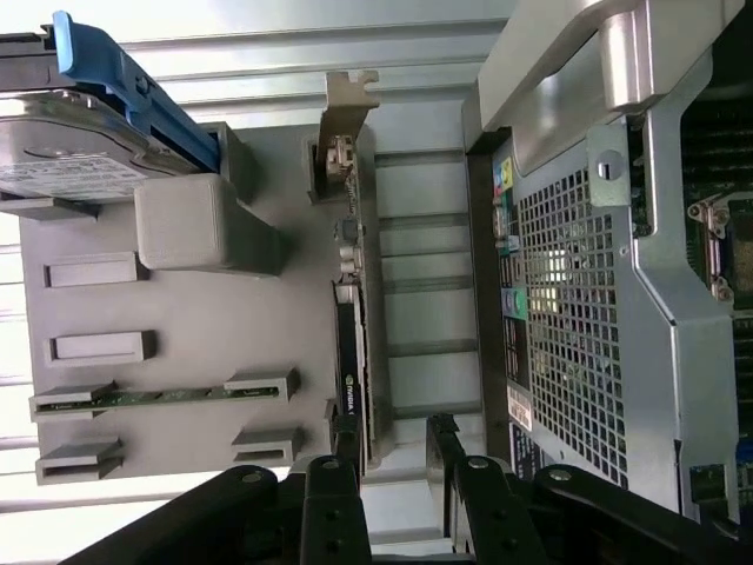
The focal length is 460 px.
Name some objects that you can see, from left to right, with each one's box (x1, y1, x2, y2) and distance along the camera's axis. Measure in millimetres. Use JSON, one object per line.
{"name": "hard drive", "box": [0, 12, 219, 204], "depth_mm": 149}
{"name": "gray plastic block", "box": [0, 198, 100, 221], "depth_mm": 250}
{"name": "gray plastic block", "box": [35, 437, 122, 484], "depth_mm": 257}
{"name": "gray plastic block", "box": [44, 252, 149, 288], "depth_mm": 268}
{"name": "gray plastic block", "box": [45, 331, 156, 367], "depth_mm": 270}
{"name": "gray plastic block", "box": [134, 174, 285, 275], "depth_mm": 141}
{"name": "gray plastic block", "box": [201, 122, 259, 204], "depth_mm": 257}
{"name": "gray plastic block", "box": [224, 368, 300, 401], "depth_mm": 264}
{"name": "gray plastic block", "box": [232, 428, 302, 467], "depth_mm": 262}

